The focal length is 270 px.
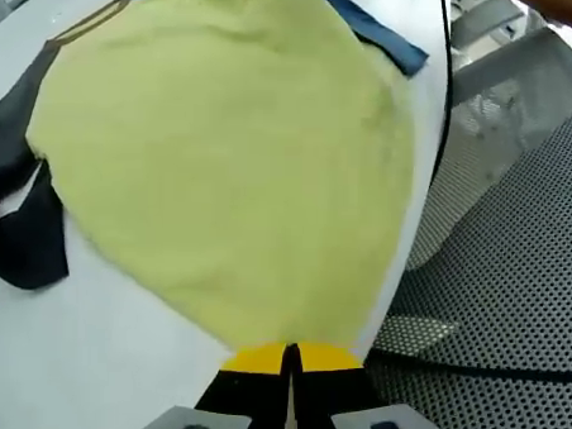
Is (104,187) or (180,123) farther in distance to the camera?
(180,123)

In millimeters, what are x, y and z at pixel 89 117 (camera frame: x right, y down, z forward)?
(-145, -74, 150)

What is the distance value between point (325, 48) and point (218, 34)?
0.326 feet

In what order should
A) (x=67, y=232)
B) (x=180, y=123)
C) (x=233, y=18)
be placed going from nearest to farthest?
1. (x=67, y=232)
2. (x=180, y=123)
3. (x=233, y=18)

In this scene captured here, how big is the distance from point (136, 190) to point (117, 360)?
0.09 m

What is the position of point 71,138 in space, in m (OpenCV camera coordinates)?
(-0.152, -0.056, 0.141)

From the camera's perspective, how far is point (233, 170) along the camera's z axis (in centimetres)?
15.0

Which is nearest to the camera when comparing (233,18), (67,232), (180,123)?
(67,232)

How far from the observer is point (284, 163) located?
157mm

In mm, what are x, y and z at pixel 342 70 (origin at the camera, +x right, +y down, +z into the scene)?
(48, -124, 204)

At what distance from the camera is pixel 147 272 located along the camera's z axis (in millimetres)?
121

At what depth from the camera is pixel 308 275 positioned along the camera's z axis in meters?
0.14

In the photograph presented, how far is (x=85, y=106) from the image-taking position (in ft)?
0.50

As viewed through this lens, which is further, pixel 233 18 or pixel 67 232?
pixel 233 18

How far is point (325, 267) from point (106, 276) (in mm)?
118

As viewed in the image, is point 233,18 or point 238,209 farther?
point 233,18

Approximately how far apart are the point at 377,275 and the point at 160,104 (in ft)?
0.59

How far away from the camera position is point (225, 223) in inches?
5.42

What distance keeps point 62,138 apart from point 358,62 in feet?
0.83

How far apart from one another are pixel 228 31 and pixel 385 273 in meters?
0.24

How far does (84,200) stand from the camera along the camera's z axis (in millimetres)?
127

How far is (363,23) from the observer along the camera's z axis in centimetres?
25.0

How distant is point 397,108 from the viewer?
0.20m
